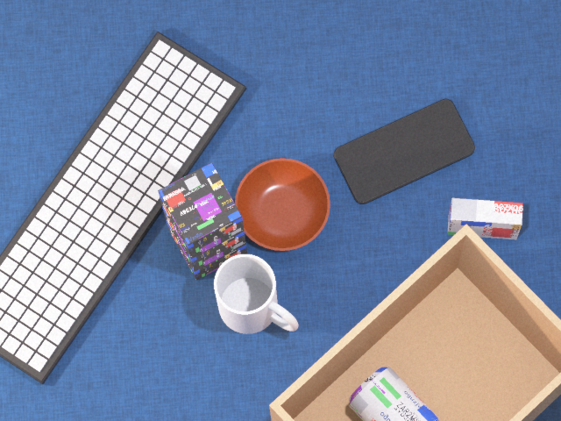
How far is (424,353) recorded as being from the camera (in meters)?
2.646

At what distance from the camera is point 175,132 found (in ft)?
8.869

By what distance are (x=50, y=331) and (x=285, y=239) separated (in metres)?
0.299

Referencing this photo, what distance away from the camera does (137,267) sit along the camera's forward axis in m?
2.681

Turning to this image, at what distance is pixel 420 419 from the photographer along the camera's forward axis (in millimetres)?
2563

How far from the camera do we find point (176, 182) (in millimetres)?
2518

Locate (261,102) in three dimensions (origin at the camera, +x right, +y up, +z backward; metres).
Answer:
(-0.023, 0.131, -2.729)

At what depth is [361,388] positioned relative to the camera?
8.449 ft

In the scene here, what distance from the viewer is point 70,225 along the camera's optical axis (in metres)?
2.677

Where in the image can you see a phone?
(404, 151)

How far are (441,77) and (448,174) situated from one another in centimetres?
12.3

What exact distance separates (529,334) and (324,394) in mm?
249

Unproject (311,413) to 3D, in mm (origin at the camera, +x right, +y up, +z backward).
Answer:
(36, -237, -2631)

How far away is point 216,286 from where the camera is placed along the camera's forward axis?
2561 millimetres

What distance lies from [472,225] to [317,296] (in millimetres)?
202
